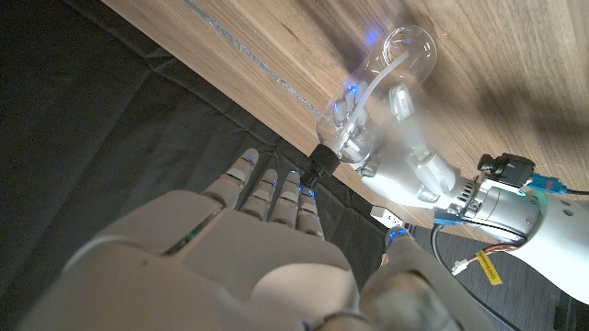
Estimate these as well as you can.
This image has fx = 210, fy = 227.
Query: How much deeper does the point at column 135, row 101 sit in the image than the point at column 295, row 65? Answer in a sentence.
Result: The distance from the camera to the point at column 135, row 101 exceeds that to the point at column 295, row 65 by 9.3 inches.
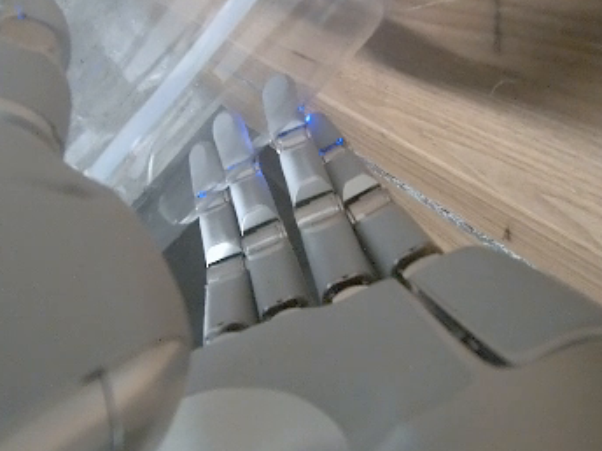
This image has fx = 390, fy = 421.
Query: How much deeper does the point at column 396, row 67 sit in the image than the point at column 525, row 119? Answer in a sentence.
Result: The distance from the camera to the point at column 396, row 67 exceeds that to the point at column 525, row 119 by 1.6 inches.
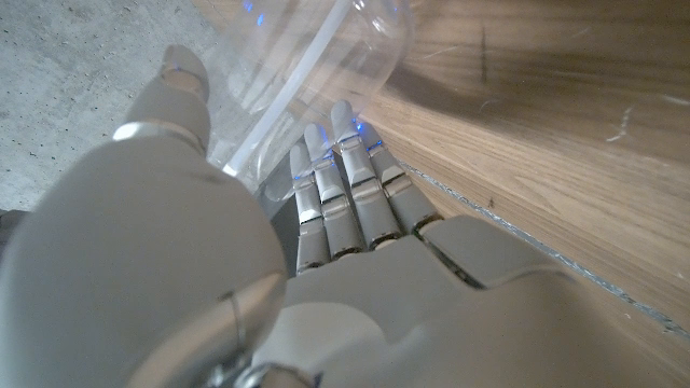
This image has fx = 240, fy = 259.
Query: How much deeper does the point at column 56, row 119 sit in the image than the point at column 418, row 266? Answer in a sentence.
Result: The distance from the camera to the point at column 56, row 119 exceeds that to the point at column 418, row 266 by 19.7 inches.
